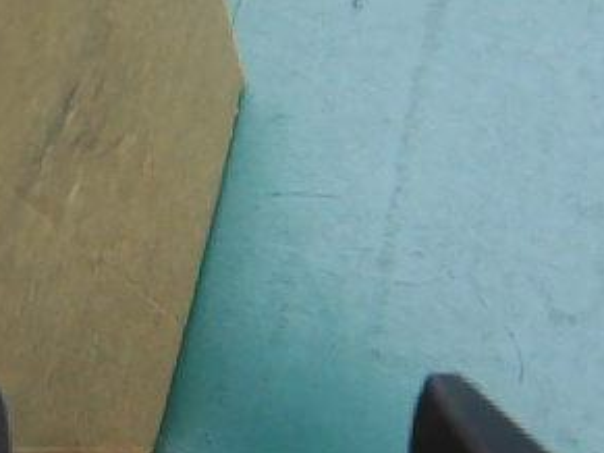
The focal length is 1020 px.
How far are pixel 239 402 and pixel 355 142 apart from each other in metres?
0.075

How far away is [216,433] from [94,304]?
102 millimetres

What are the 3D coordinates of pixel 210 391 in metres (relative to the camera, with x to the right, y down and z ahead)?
(-0.024, 0.043, 0.267)

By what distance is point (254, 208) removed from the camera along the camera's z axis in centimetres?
27.3

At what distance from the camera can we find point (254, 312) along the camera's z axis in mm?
270

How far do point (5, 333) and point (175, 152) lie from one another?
3.18 inches

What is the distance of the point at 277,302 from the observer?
270mm

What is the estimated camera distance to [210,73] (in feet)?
0.731

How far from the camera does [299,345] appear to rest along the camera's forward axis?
269 mm

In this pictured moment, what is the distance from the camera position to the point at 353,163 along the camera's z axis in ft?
0.901

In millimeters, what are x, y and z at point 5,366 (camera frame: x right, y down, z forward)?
(-40, 19, 136)

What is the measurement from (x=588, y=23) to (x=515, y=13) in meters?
0.019

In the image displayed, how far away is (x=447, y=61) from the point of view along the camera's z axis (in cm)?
27.8

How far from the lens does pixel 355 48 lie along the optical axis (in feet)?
0.914

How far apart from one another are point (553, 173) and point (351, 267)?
0.057 metres

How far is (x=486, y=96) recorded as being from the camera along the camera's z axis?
0.276m

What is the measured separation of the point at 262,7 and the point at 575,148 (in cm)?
9.0

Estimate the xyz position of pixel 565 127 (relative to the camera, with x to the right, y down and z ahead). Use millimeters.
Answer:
(68, -26, 275)
